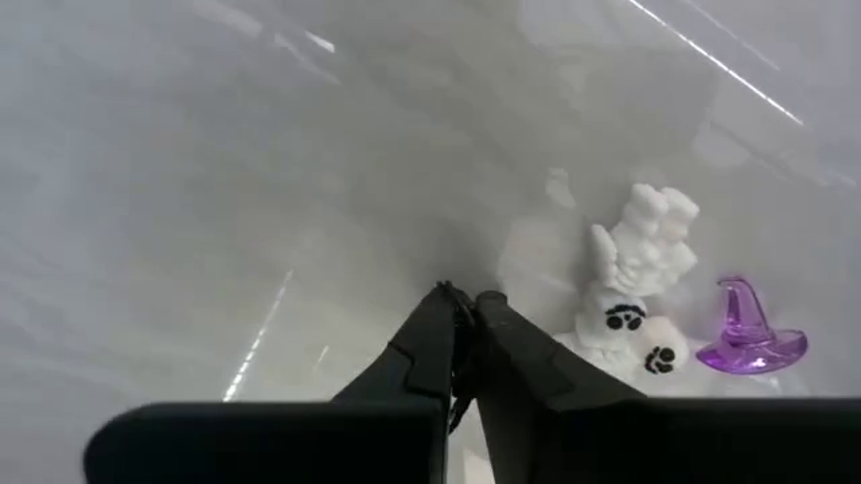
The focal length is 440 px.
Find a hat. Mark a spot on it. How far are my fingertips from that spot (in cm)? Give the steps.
Where the fingertips would meet: pixel (471, 314), depth: about 10.9 cm
Hat: pixel (750, 338), depth: about 10.3 cm
Forward = object depth - fingertip depth = 10.3 - 10.9 = -0.6 cm
Right of the fingertips: about 6.6 cm
Down from the fingertips: about 0.5 cm
Straight-line distance = sqrt(forward^2 + right^2 + down^2) = sqrt((-0.6)^2 + 6.6^2 + 0.5^2) = 6.6 cm
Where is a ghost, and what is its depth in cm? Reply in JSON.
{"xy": [632, 274], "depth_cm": 9.2}
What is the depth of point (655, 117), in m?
0.076
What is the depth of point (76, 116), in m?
0.068
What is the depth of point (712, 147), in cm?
8.0
